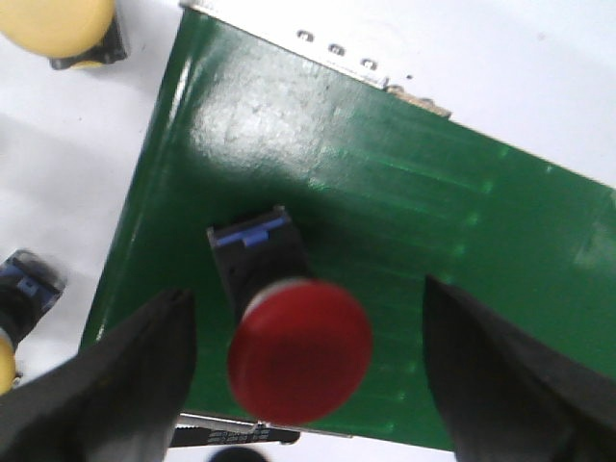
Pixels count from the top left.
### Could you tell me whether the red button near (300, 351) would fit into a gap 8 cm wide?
Yep.

